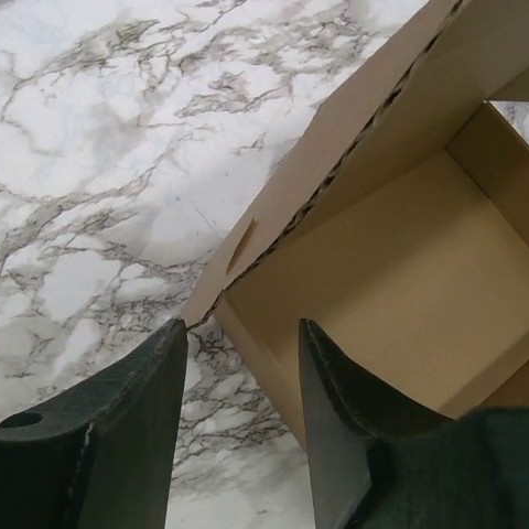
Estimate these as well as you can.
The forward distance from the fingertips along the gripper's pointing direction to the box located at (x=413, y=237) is 18.5 cm.
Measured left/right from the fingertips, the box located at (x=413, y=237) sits 12.9 cm right.
